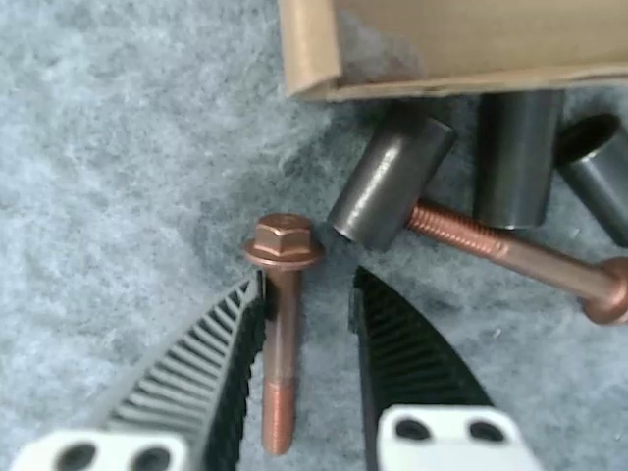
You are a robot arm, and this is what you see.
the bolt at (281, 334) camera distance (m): 0.119
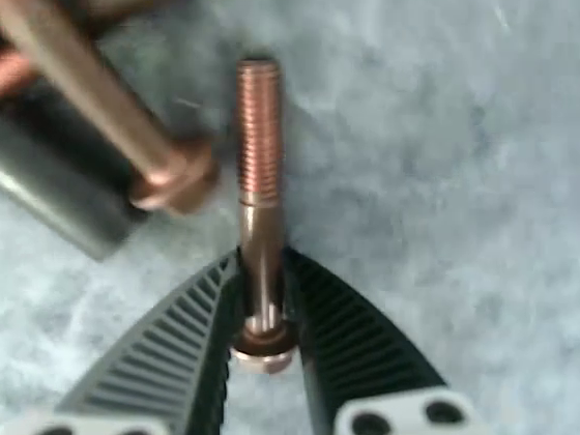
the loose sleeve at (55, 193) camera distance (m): 0.097
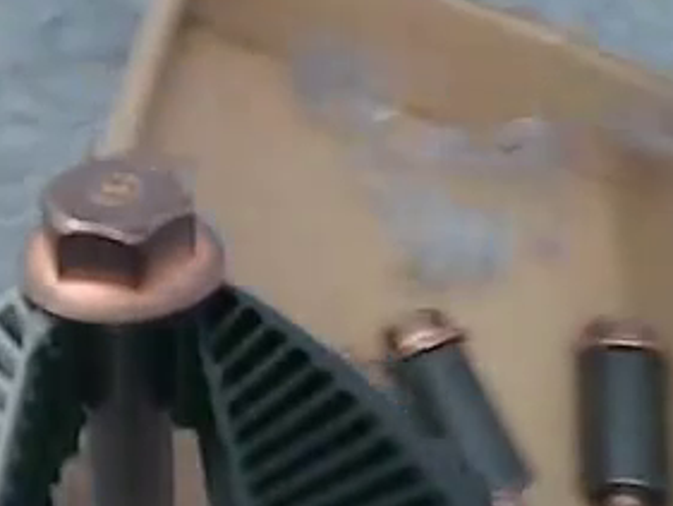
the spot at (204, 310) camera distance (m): 0.110
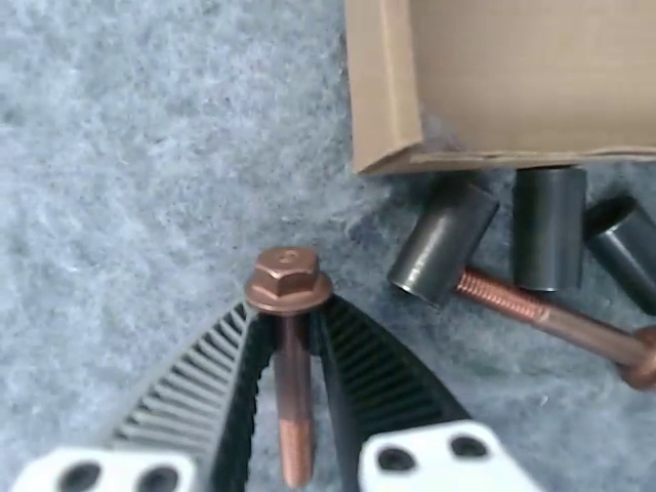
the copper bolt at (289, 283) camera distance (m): 0.109
